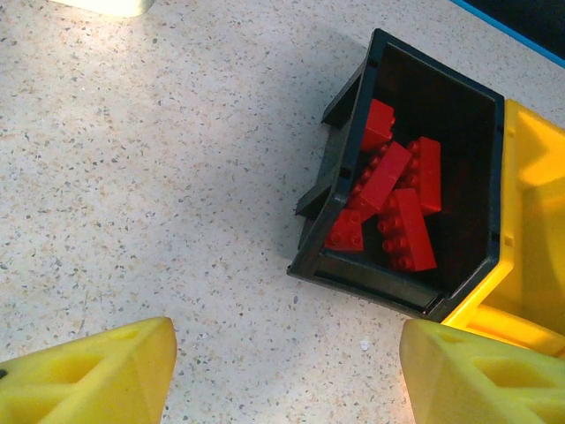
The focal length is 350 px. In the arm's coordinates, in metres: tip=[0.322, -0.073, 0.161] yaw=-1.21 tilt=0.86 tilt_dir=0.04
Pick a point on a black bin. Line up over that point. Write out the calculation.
Black bin: at (415, 177)
Going straight down, the gripper lands at: (209, 331)
Offset right in the picture ≈ 0.152 m
Offset up in the picture ≈ 0.120 m
Picture right, in the arm's axes = (cos(yaw), sin(yaw)) = (cos(-1.21), sin(-1.21)) = (0.353, -0.936)
Picture up, in the arm's axes = (-sin(yaw), cos(yaw)) = (0.936, 0.353)
Move = offset right · picture right + offset up · picture up = 0.152 · (0.353, -0.936) + 0.120 · (0.936, 0.353) = (0.166, -0.100) m
Goal = tip + move = (0.322, -0.073) + (0.166, -0.100) = (0.488, -0.173) m
Length of the move = √(0.166² + (-0.100)²) = 0.194 m
Lined up before the move (within 0.02 m)? 0.194 ≥ 0.02, so no
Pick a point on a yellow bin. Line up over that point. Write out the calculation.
Yellow bin: at (534, 221)
Going straight down, the gripper lands at: (209, 331)
Offset right in the picture ≈ 0.301 m
Offset up in the picture ≈ 0.102 m
Picture right, in the arm's axes = (cos(yaw), sin(yaw)) = (cos(-1.21), sin(-1.21)) = (0.353, -0.936)
Picture up, in the arm's axes = (-sin(yaw), cos(yaw)) = (0.936, 0.353)
Move = offset right · picture right + offset up · picture up = 0.301 · (0.353, -0.936) + 0.102 · (0.936, 0.353) = (0.202, -0.246) m
Goal = tip + move = (0.322, -0.073) + (0.202, -0.246) = (0.524, -0.319) m
Length of the move = √(0.202² + (-0.246)²) = 0.318 m
Lined up before the move (within 0.02 m)? 0.318 ≥ 0.02, so no
